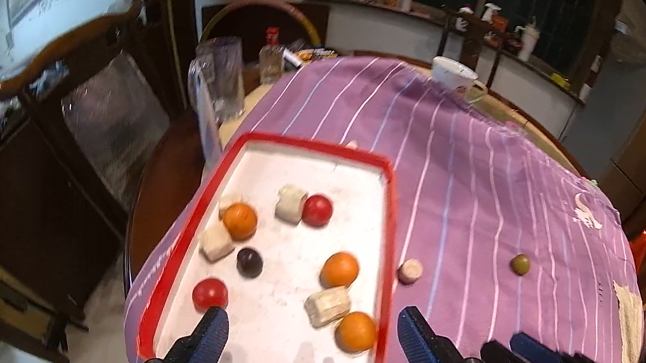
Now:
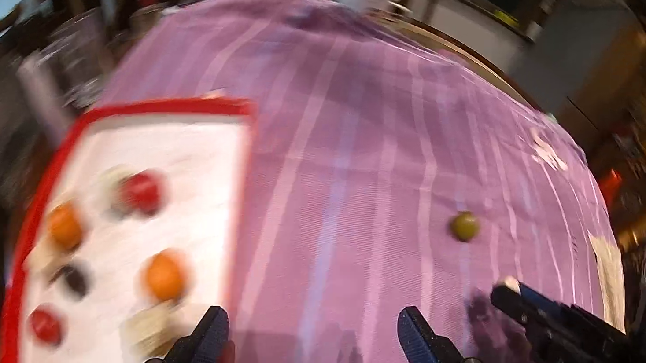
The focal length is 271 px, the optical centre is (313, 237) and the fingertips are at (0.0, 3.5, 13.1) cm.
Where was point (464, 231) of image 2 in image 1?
[520, 268]
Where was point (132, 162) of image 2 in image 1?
[296, 183]
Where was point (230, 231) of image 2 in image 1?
[382, 250]
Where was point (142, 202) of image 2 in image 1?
[316, 216]
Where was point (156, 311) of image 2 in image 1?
[337, 291]
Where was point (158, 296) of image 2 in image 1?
[333, 282]
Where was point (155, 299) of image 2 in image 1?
[329, 284]
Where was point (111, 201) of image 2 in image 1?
[283, 210]
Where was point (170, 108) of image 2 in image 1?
[324, 150]
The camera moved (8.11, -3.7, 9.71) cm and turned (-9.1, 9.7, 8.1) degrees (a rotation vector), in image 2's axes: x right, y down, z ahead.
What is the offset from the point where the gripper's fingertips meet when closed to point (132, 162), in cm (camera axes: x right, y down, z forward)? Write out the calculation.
Same point in image 1: (296, 183)
Lens distortion: too large to triangulate
Estimated depth ≈ 20.9 cm
Right of the camera ≈ -17.2 cm
Down from the camera ≈ -7.1 cm
Offset = (right, down, depth) - fingertips = (-17.2, -7.1, 20.9) - (0.0, 3.5, 13.1) = (-17.2, -10.6, 7.8) cm
Between the fingers? no
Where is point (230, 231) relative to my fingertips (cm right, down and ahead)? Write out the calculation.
Same point in image 1: (382, 250)
Lens distortion: small
Corrected for the turn = (382, 250) rotated by (9.1, -9.7, -8.1) degrees = (333, 201)
Parallax in x = 333 - 230 = 103 px
Pixels from centre = 333 - 313 = 20 px
Depth = (focal length · move right - pixels from centre · move ahead) / parallax = (271 · 8.11 - 20 · 9.71) / 103 = (2197.81 - 194.2) / 103 = 2003.61 / 103 = 19.5 cm
Right of the camera = (x - centre x) · depth / focal length = (230 - 313) · 19.5 / 271 = -6.0 cm
Down from the camera = (y - centre y) · depth / focal length = (231 - 237) · 19.5 / 271 = -0.4 cm
Offset = (right, down, depth) - fingertips = (-6.0, -0.4, 19.5) - (0.0, 3.5, 13.1) = (-6.0, -3.9, 6.4) cm
Between the fingers? no
